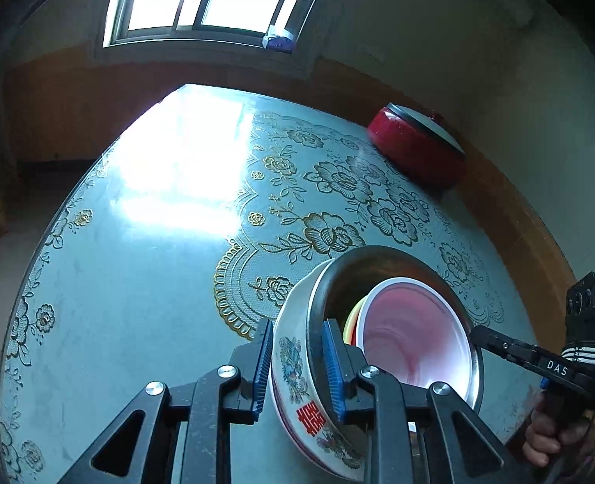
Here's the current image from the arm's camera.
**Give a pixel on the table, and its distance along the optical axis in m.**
(142, 287), 0.177 m

